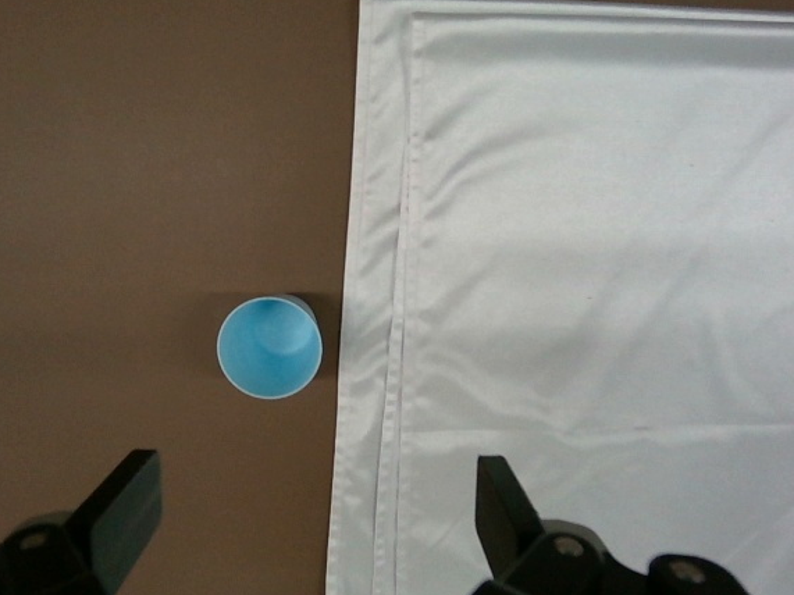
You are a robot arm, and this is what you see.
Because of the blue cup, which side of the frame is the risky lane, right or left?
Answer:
left
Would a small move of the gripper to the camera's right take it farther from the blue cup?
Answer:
yes
